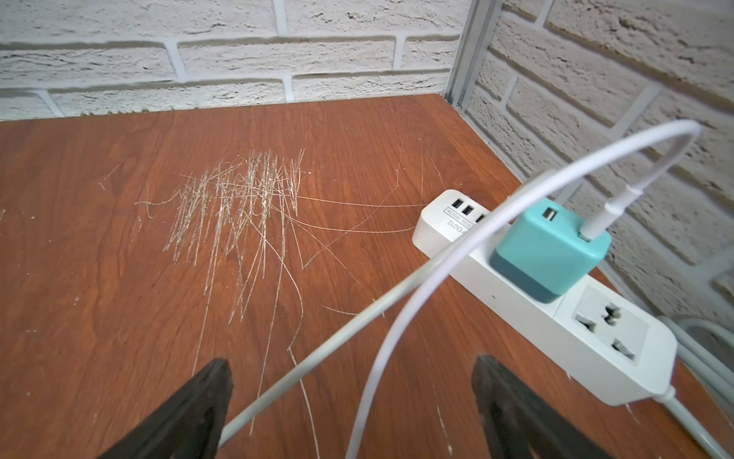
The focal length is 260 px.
With respect to the fingers, the teal charger @ 544,254 is located on the right.
The distance separating the power strip @ 595,330 from the fingertips is sixteen centimetres.
The forward offset of the teal charger @ 544,254 from the gripper's fingertips along the gripper's pointing direction is seven centimetres.
